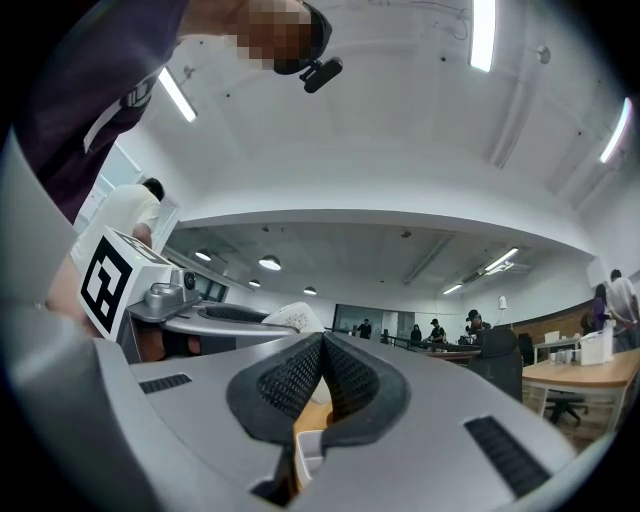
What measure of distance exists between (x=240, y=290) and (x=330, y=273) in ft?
15.85

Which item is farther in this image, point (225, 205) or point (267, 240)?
point (267, 240)

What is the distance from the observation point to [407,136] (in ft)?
6.38

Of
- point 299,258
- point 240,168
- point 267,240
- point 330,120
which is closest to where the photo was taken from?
point 330,120

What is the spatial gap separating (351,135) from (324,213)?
1710 mm

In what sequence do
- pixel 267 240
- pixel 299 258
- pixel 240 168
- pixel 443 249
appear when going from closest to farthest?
pixel 240 168
pixel 443 249
pixel 267 240
pixel 299 258

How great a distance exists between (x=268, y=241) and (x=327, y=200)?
4107 mm

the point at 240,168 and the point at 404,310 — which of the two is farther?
the point at 404,310

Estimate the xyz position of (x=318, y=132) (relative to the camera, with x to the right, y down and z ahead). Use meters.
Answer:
(-0.060, -2.156, 2.234)

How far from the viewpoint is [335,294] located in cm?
676.0

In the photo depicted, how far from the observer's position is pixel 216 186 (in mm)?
2625

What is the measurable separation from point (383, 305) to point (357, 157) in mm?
6153

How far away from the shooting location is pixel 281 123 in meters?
2.15

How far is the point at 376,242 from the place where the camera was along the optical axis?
4392mm

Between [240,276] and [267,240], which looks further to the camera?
[240,276]

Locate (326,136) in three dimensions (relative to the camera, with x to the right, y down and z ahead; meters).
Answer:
(0.081, -2.098, 2.276)

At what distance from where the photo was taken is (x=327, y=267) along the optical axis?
6.27 metres

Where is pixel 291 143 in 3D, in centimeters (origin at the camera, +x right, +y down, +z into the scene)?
(-57.7, -211.7, 246.2)

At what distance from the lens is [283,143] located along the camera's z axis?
2.47m

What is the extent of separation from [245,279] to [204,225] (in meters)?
4.92

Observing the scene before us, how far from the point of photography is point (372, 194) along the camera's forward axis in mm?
1623

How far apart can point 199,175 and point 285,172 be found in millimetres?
2853

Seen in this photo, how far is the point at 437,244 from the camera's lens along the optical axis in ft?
12.21
